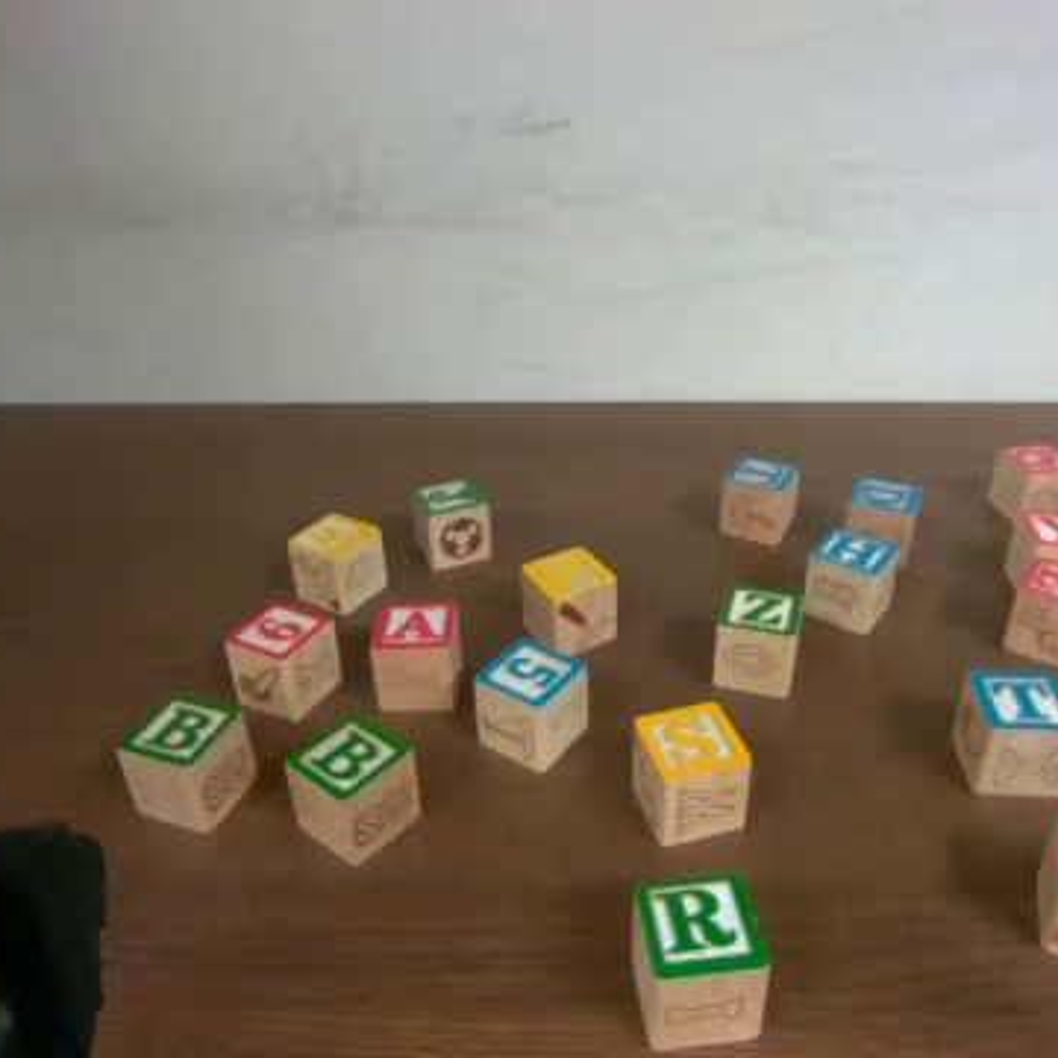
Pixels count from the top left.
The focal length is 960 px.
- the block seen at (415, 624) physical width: 3.4 cm.
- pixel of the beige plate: No beige plate in view.
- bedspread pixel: Not in the image.
